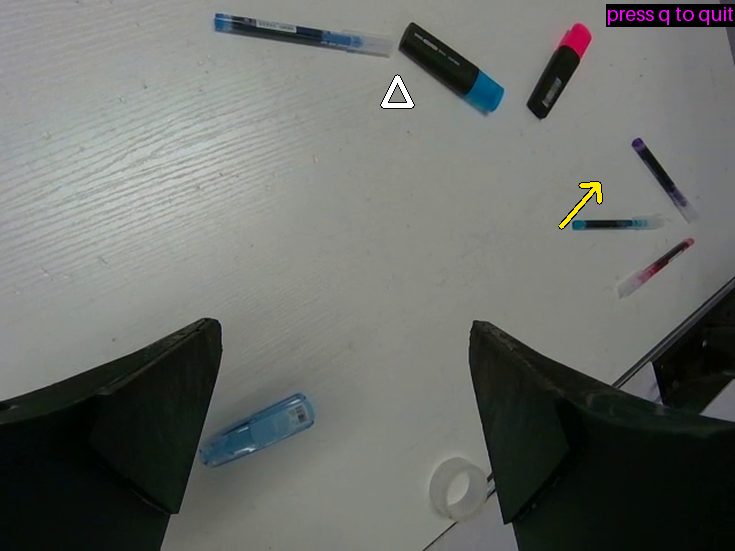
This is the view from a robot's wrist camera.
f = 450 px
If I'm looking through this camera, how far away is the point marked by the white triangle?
Roughly 38.1 centimeters.
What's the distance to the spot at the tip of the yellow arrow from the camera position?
Roughly 48.8 centimeters.
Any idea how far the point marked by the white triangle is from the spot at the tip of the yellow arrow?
Roughly 25.9 centimeters.
